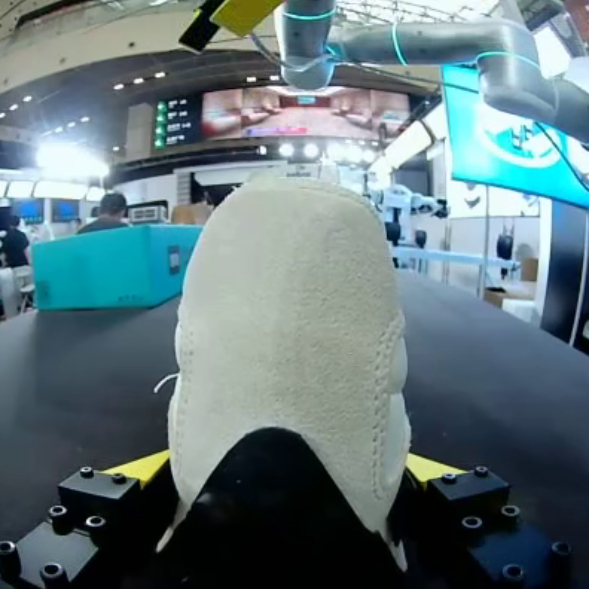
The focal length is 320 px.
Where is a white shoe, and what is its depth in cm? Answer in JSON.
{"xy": [290, 330], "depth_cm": 7.3}
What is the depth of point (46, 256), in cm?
46.8
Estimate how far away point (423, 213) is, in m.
2.80
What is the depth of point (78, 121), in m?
4.09
